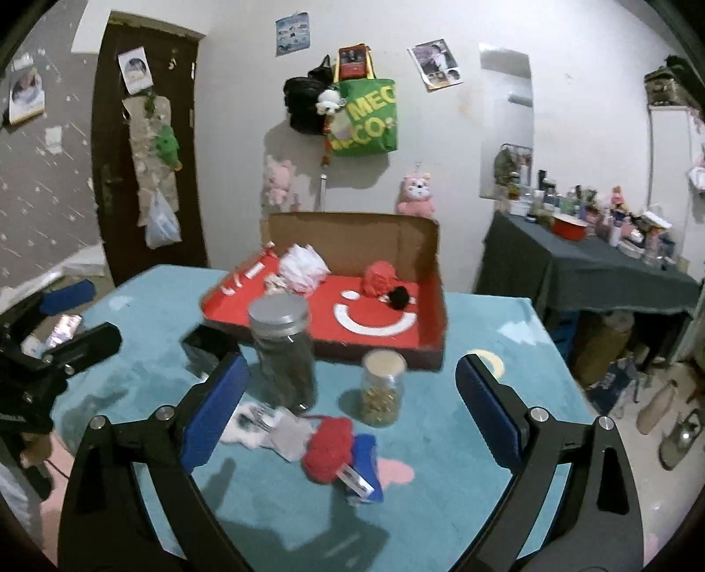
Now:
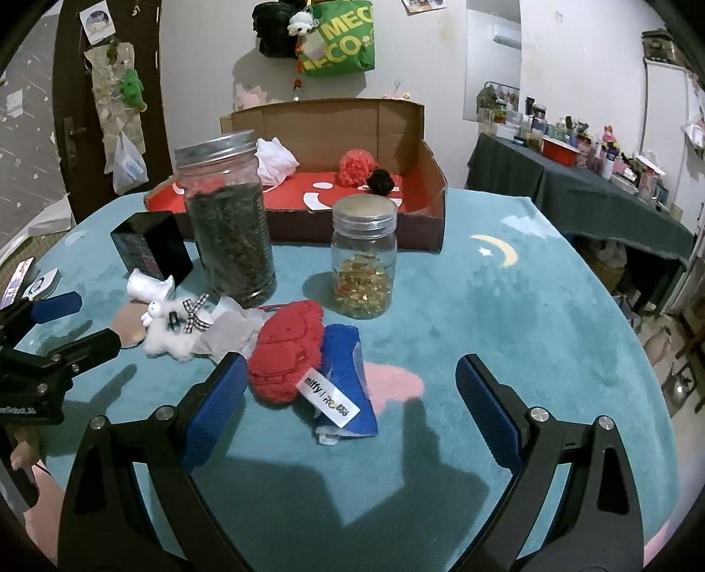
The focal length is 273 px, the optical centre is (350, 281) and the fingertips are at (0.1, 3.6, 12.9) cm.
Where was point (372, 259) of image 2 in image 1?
[387, 388]
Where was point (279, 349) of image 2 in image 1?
[324, 452]
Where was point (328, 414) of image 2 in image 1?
[354, 489]
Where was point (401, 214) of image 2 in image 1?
[411, 350]
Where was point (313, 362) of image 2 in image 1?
[345, 459]
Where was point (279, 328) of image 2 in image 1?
[324, 439]
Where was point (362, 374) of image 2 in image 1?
[375, 466]
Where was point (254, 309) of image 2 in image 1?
[303, 417]
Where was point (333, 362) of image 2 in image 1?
[358, 459]
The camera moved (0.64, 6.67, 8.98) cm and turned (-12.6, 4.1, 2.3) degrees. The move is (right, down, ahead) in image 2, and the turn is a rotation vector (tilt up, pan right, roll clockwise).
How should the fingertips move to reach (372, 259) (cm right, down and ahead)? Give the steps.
Same point in image 1: (387, 388)
Lens distortion: too large to triangulate
Depth by eye ≈ 16.7 cm
Right of the camera = (x − centre x) × depth ÷ focal length = (372 − 350) × 16.7 ÷ 273 = 1.3 cm
Down from the camera = (y − centre y) × depth ÷ focal length = (259 − 281) × 16.7 ÷ 273 = -1.3 cm
Offset = (right, down, depth) − fingertips = (1.3, -1.3, 16.7) − (0.1, 3.6, 12.9) = (1.2, -4.9, 3.8) cm
Between the fingers? no
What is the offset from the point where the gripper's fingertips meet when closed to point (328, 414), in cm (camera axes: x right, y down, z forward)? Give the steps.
Same point in image 1: (354, 489)
Lens distortion: too large to triangulate
Depth by eye ≈ 11.0 cm
Right of the camera ≈ -1.0 cm
Down from the camera ≈ 5.9 cm
Offset = (right, down, depth) − fingertips = (-1.0, 5.9, 11.0) − (0.1, 3.6, 12.9) = (-1.1, 2.3, -1.9) cm
Between the fingers? maybe
